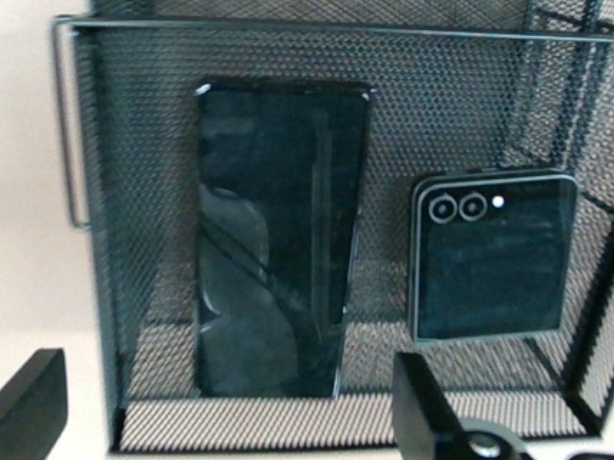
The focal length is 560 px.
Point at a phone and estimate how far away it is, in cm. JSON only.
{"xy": [489, 248], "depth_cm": 24.7}
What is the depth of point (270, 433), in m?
0.267
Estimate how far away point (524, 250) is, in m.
0.249
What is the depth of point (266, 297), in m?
0.253
